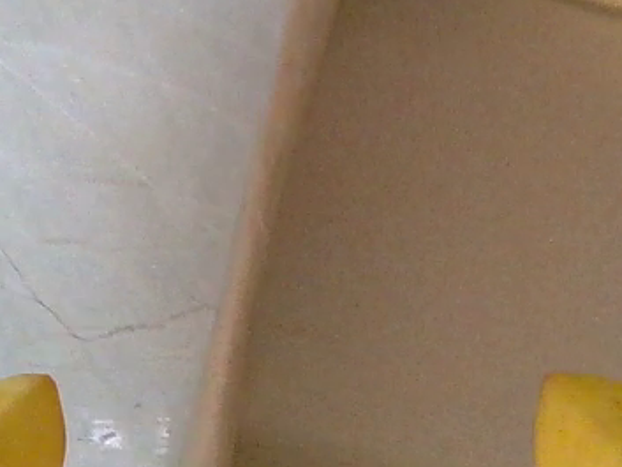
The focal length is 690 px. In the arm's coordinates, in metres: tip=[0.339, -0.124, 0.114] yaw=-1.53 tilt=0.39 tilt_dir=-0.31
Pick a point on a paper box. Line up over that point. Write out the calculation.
Paper box: pixel (568, 140)
Spot straight below the gripper: (248, 254)
Offset right in the picture: about 0.089 m
Offset up in the picture: about 0.028 m
Picture right, in the arm's axes = (cos(yaw), sin(yaw)) = (cos(-1.53), sin(-1.53)) = (0.041, -0.999)
Picture up, in the arm's axes = (-sin(yaw), cos(yaw)) = (0.999, 0.041)
Move = offset right * picture right + offset up * picture up = 0.089 * (0.041, -0.999) + 0.028 * (0.999, 0.041) = (0.032, -0.088) m
New position = tip + move = (0.339, -0.124) + (0.032, -0.088) = (0.371, -0.212) m
Distance to move = sqrt(0.032^2 + (-0.088)^2) = 0.094 m
Lined up before moving (within 0.02 m)? 0.094 >= 0.02, so no
